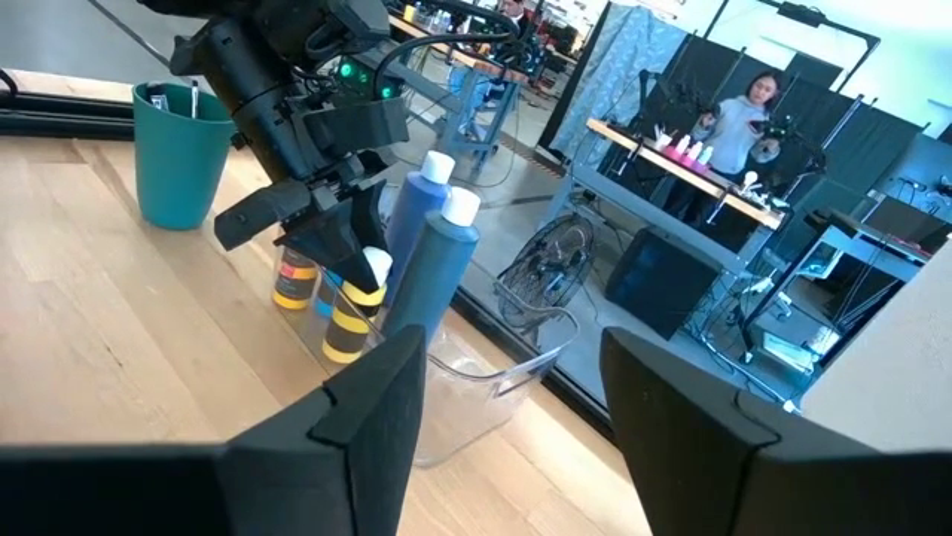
> Taking the point where the gripper's fingers meet when closed as the origin, give the x, y, z location of the teal cup in cm along the camera axes, x forward, y right, z up.
(31.7, -26.9, 12.5)
> vector from the fingertips to the blue bottle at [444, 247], camera axes (x forward, y right, z up), in cm?
(27.8, -3.4, 3.1)
